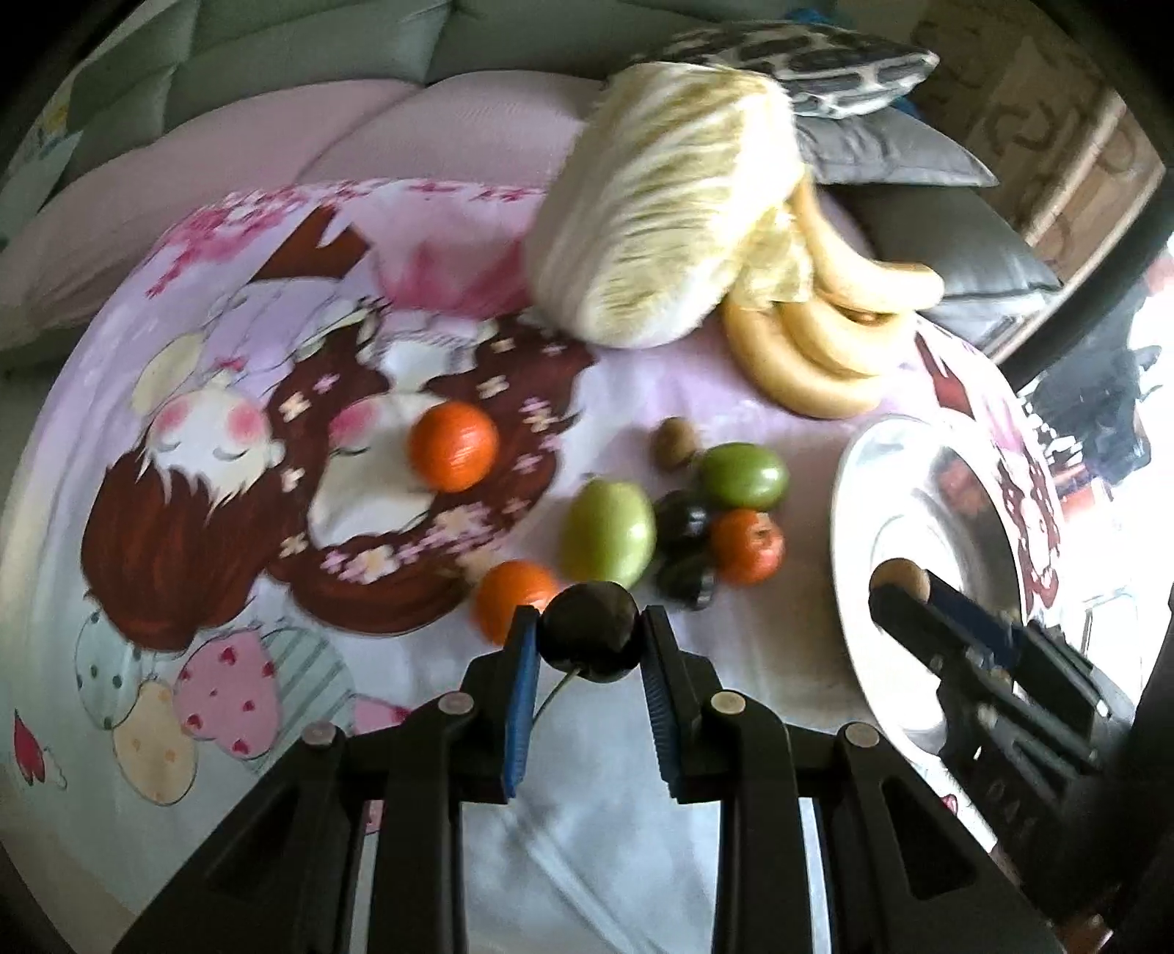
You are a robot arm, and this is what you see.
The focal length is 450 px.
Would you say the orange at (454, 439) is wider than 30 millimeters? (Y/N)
Y.
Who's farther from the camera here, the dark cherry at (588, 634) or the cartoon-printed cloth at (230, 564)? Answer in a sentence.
Of the pair the dark cherry at (588, 634) and the cartoon-printed cloth at (230, 564), the one farther out is the cartoon-printed cloth.
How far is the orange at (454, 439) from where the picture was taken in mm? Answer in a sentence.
The depth of the orange at (454, 439) is 189 millimeters.
